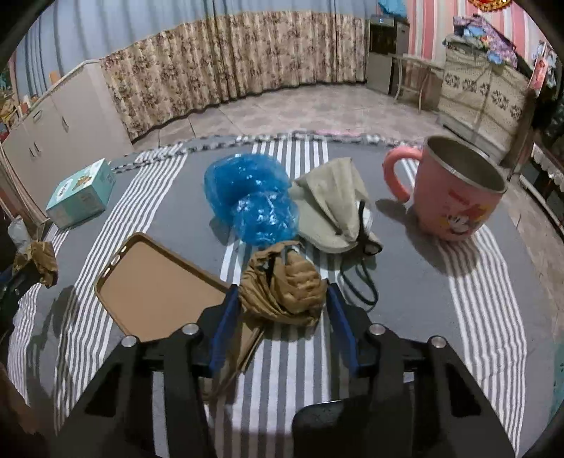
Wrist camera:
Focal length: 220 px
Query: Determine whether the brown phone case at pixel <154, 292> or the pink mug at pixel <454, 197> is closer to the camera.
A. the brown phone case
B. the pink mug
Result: B. the pink mug
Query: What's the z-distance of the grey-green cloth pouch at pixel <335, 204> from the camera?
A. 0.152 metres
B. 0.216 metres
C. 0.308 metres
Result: A. 0.152 metres
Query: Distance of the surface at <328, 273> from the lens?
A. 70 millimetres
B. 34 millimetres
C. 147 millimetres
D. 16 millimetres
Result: C. 147 millimetres
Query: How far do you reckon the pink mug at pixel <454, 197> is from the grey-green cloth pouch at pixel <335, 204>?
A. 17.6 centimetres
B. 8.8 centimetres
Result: B. 8.8 centimetres
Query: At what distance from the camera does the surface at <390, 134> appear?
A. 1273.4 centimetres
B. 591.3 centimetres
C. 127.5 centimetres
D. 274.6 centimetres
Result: C. 127.5 centimetres
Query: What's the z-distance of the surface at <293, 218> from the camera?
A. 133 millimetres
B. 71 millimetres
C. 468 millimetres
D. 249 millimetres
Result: A. 133 millimetres
